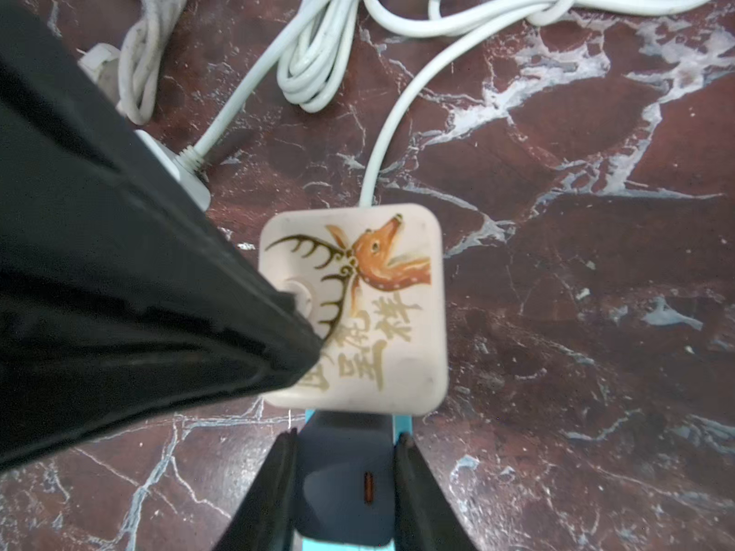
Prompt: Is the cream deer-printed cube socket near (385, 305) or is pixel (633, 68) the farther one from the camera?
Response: Between the cream deer-printed cube socket near (385, 305) and pixel (633, 68), the more distant from the lens is pixel (633, 68).

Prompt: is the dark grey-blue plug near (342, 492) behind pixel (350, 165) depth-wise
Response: nope

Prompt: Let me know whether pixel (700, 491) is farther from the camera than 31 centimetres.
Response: nope

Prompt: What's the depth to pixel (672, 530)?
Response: Along the camera's viewing axis, pixel (672, 530) is 15.9 centimetres out.

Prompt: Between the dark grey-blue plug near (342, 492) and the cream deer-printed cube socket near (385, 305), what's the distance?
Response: A straight line from the dark grey-blue plug near (342, 492) to the cream deer-printed cube socket near (385, 305) would be 4.9 centimetres long.

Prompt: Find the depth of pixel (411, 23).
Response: From the lens, pixel (411, 23) is about 18.0 centimetres away.

